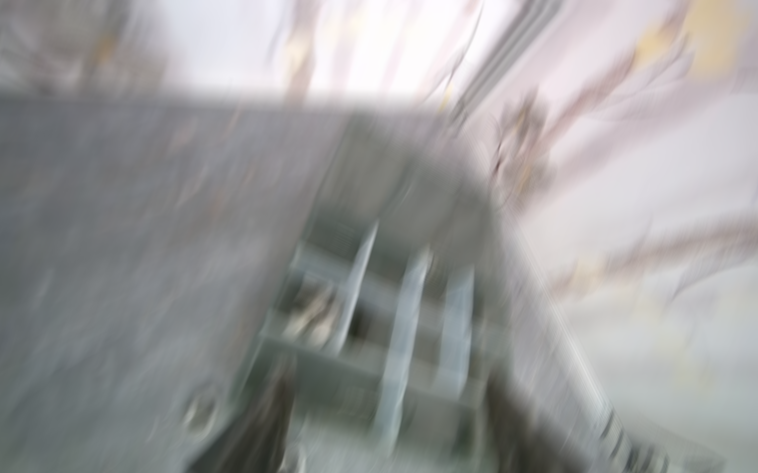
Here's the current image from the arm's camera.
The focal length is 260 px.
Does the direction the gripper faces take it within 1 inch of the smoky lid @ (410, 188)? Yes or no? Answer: No
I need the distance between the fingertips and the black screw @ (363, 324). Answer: About 9.2 inches
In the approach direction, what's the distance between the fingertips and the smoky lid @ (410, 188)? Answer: About 14.2 inches
